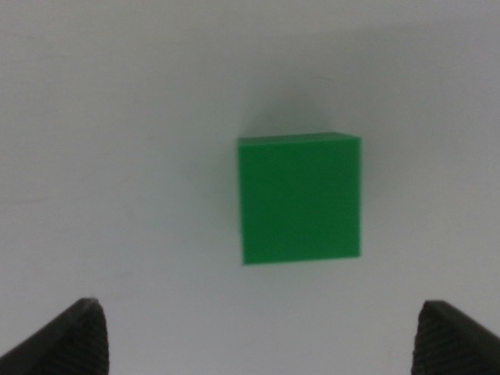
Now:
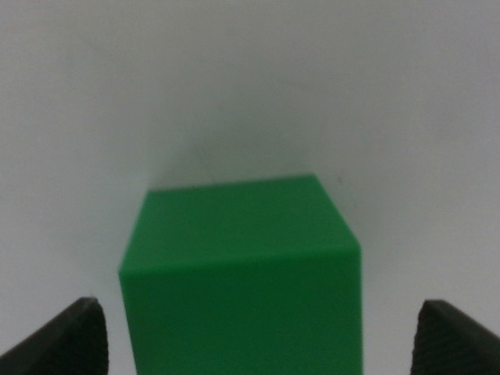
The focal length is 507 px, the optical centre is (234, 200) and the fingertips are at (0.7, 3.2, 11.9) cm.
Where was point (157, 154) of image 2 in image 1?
[244, 117]
